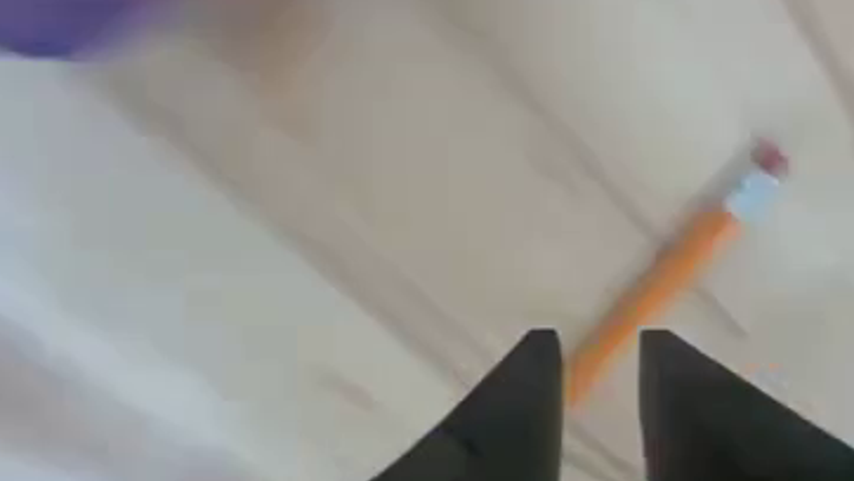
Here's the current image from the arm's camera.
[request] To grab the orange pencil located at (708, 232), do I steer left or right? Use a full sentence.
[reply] In this image, the orange pencil located at (708, 232) sits on the gripper's right.
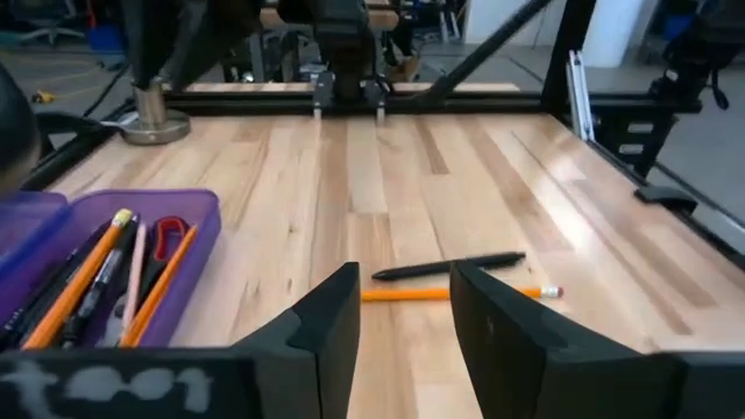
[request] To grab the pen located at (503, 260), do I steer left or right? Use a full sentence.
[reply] In this image, the pen located at (503, 260) sits on the gripper's right.
